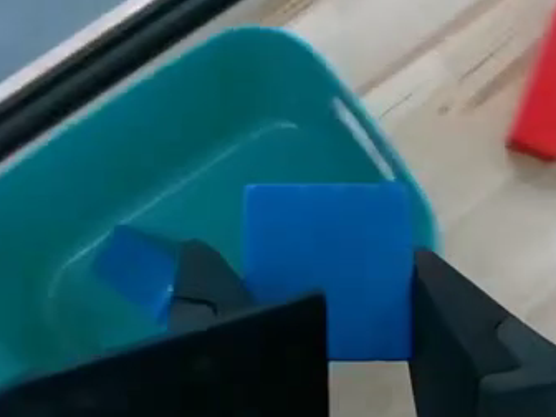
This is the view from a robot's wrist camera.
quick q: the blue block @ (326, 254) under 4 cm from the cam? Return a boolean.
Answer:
false
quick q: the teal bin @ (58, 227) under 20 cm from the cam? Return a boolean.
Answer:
false
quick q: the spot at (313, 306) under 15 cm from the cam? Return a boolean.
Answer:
true
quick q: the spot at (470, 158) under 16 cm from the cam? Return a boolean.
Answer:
false
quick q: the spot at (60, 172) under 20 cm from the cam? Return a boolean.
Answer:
false
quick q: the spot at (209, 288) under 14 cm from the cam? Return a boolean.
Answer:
true
